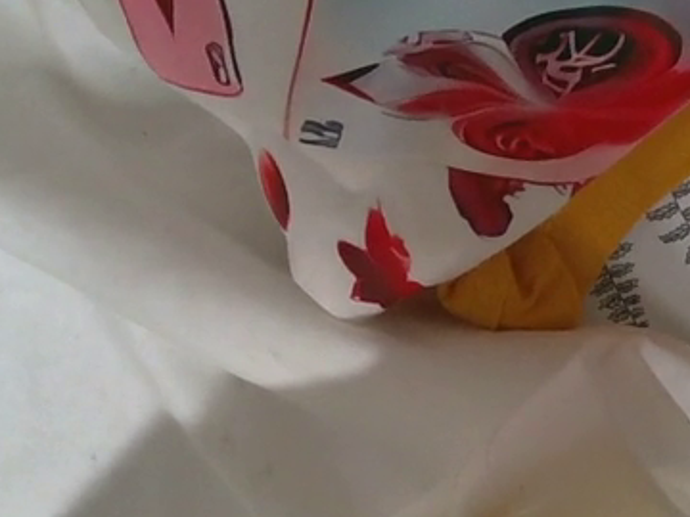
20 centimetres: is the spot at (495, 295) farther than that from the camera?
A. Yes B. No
B
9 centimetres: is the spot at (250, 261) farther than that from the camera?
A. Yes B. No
A
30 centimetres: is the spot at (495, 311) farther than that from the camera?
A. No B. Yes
A
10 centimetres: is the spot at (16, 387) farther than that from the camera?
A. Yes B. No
A
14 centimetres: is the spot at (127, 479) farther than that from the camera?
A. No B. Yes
B
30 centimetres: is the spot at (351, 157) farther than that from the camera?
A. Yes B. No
B
